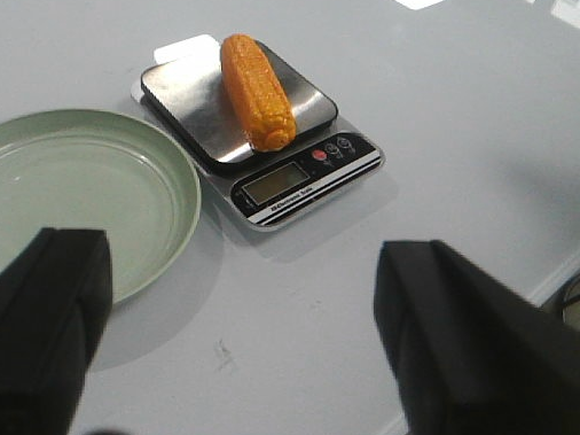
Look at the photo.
<question>The corn: how wide?</question>
<answer>0.041 m</answer>
